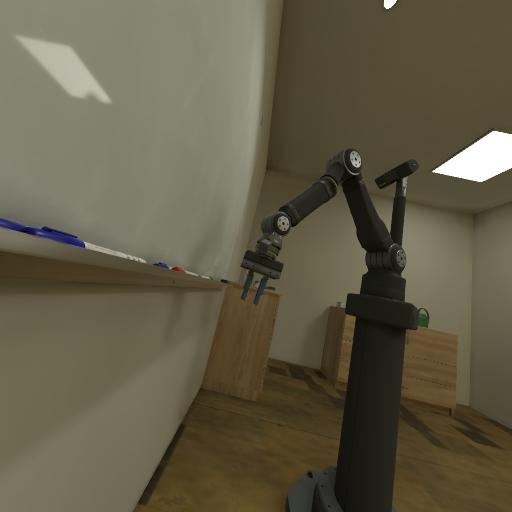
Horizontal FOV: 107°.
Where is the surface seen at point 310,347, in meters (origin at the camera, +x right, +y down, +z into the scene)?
(0.692, 1.162, 2.377)

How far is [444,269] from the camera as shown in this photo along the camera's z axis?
2579mm

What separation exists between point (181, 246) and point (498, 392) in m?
3.602

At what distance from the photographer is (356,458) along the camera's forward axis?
62.6 centimetres

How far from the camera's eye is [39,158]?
170mm

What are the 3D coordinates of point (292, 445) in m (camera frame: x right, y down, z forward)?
(0.201, 1.041, 1.028)

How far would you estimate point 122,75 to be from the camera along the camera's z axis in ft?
0.754

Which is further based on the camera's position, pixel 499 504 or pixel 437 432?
pixel 437 432

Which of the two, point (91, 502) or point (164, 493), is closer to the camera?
point (91, 502)

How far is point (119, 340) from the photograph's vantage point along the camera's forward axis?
35.1 centimetres

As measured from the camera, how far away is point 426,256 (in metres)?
2.609

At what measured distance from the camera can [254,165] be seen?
1497 mm

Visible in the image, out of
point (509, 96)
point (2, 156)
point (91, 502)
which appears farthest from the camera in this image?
point (509, 96)

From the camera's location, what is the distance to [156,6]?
0.256 m

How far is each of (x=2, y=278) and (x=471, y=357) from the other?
3.895 meters

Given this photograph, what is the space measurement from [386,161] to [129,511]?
10.268 ft

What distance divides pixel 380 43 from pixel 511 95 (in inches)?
41.79

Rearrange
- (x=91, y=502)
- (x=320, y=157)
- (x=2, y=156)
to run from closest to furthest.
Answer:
1. (x=2, y=156)
2. (x=91, y=502)
3. (x=320, y=157)

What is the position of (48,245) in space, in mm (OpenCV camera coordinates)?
(-147, -7, 133)

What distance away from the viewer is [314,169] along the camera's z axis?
2578 millimetres

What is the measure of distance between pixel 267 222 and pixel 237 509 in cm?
102.3

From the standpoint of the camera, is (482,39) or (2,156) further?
(482,39)

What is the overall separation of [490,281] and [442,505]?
2680 mm
